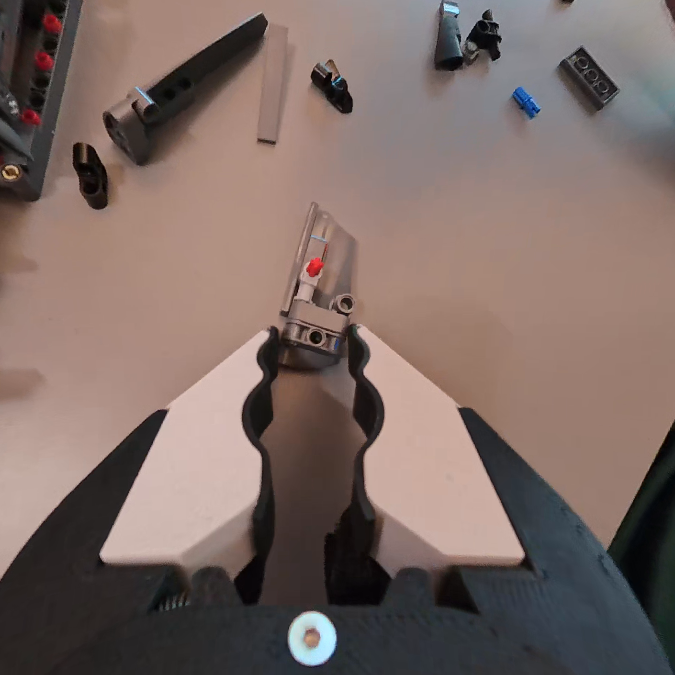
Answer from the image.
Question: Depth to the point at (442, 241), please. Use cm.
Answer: roughly 18.3 cm

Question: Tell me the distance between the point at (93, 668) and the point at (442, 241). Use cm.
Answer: roughly 18.1 cm

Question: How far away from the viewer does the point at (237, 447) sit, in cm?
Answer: roughly 8.0 cm

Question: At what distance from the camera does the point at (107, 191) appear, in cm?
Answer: roughly 15.0 cm

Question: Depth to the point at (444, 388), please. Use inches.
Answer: roughly 6.6 in

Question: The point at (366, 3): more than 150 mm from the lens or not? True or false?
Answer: true

